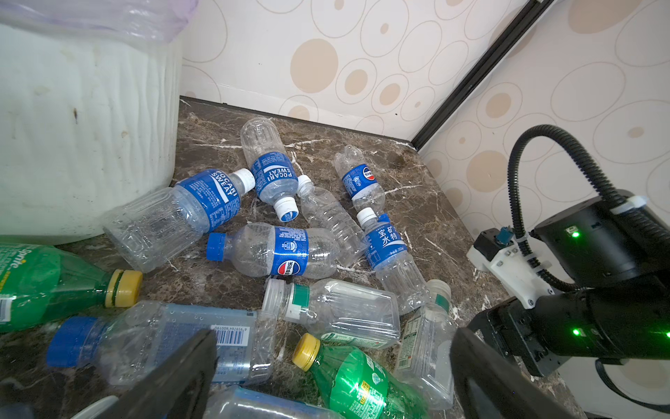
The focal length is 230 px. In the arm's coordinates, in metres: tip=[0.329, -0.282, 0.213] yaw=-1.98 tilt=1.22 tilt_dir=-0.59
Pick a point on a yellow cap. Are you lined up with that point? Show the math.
Yellow cap: at (308, 346)
Spot straight below the gripper: (246, 388)
Gap right in the image ~ 0.055 m
Gap up in the image ~ 0.035 m
Image right, in the arm's axes = (cos(yaw), sin(yaw)) = (cos(-1.98), sin(-1.98)) = (-0.398, -0.917)
Image up, in the arm's axes = (-sin(yaw), cos(yaw)) = (0.917, -0.398)
Move = gap right * image right + gap up * image up = 0.055 * (-0.398, -0.917) + 0.035 * (0.917, -0.398) = (0.010, -0.064) m
Goal = tip + move = (0.329, -0.282) + (0.010, -0.064) = (0.339, -0.346) m
Distance to move = sqrt(0.010**2 + (-0.064)**2) = 0.065 m
Lined up (within 0.02 m)? 0.065 >= 0.02, so no
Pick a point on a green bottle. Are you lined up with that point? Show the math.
Green bottle: at (64, 294)
Spot straight below the gripper: (246, 388)
Gap right in the image ~ -0.152 m
Gap up in the image ~ 0.051 m
Image right, in the arm's axes = (cos(yaw), sin(yaw)) = (cos(-1.98), sin(-1.98)) = (-0.398, -0.917)
Image up, in the arm's axes = (-sin(yaw), cos(yaw)) = (0.917, -0.398)
Move = gap right * image right + gap up * image up = -0.152 * (-0.398, -0.917) + 0.051 * (0.917, -0.398) = (0.107, 0.119) m
Goal = tip + move = (0.329, -0.282) + (0.107, 0.119) = (0.436, -0.163) m
Distance to move = sqrt(0.107**2 + 0.119**2) = 0.160 m
Lined up (within 0.02 m)? 0.160 >= 0.02, so no
